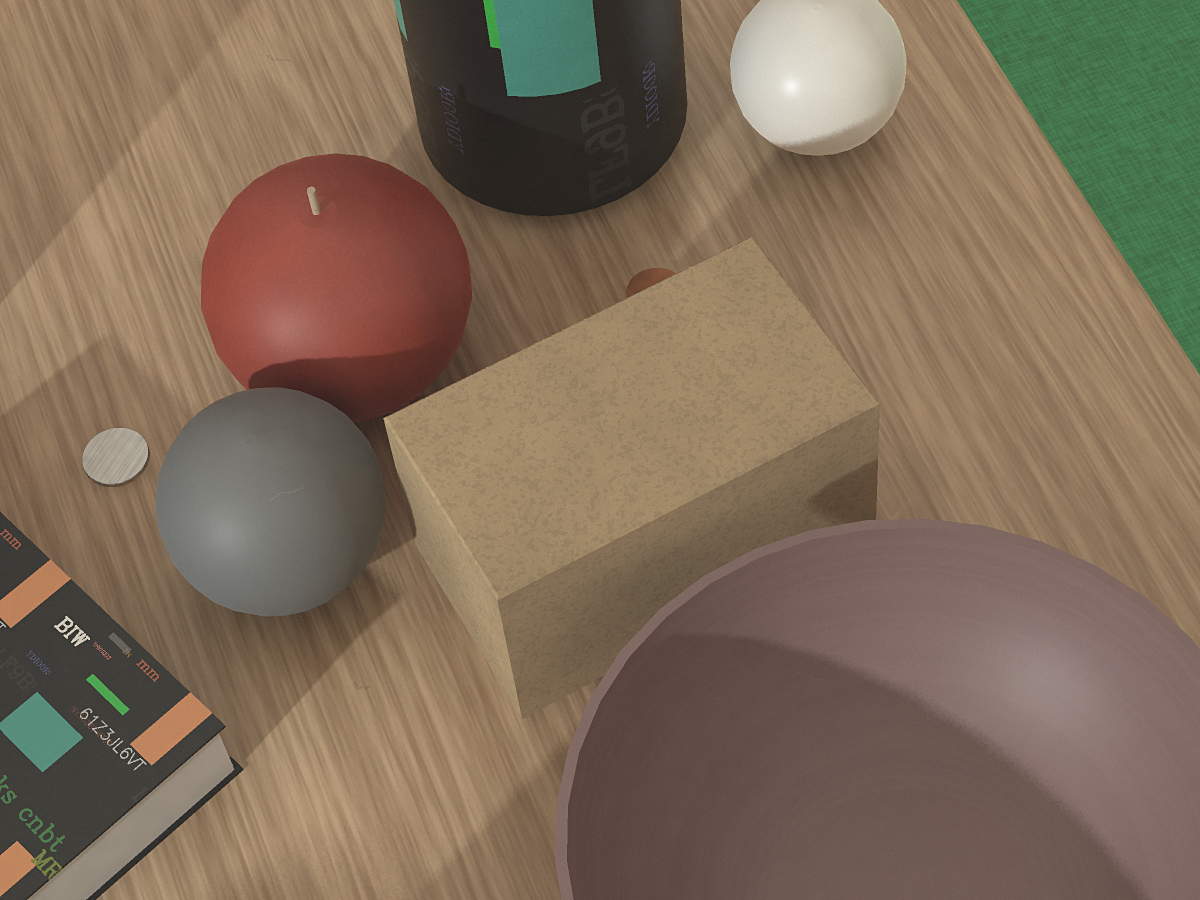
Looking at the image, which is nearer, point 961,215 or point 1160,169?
point 961,215

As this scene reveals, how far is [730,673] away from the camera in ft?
2.388

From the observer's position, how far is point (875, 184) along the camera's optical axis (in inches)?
33.72

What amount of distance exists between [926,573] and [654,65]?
19.4cm

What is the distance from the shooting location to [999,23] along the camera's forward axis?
197.5cm

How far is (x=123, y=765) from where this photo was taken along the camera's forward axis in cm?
72.9

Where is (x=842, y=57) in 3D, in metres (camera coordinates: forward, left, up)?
(0.820, -0.076, 0.123)

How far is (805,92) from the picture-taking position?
823mm

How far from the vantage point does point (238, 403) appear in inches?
29.53

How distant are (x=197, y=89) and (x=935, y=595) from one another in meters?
0.331

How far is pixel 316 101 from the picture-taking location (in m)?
0.893

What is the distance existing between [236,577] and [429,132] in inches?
7.16

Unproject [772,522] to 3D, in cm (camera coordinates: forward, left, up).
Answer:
(74.6, -4.9, -2.1)

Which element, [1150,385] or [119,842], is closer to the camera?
[119,842]

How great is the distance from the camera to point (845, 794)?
2.409ft

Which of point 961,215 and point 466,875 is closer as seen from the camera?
point 466,875

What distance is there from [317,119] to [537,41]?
0.132m
